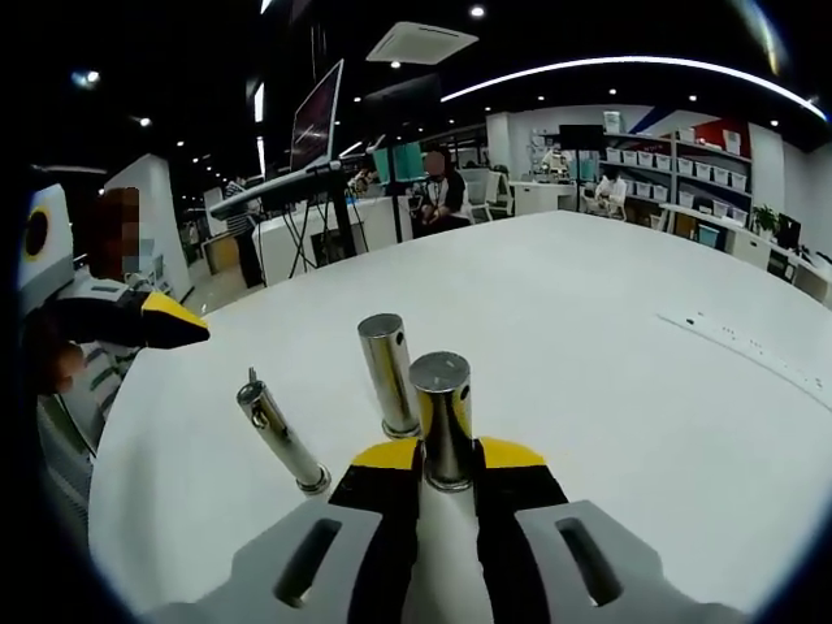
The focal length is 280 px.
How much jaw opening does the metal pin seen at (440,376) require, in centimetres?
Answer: About 1.6 centimetres, judging by the image.
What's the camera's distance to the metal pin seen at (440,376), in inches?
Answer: 3.3 inches from the camera.
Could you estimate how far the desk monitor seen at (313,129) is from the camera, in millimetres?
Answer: Looks like 462 millimetres.
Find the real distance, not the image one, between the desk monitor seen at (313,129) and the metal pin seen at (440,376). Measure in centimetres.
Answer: I'd say 63.5 centimetres.
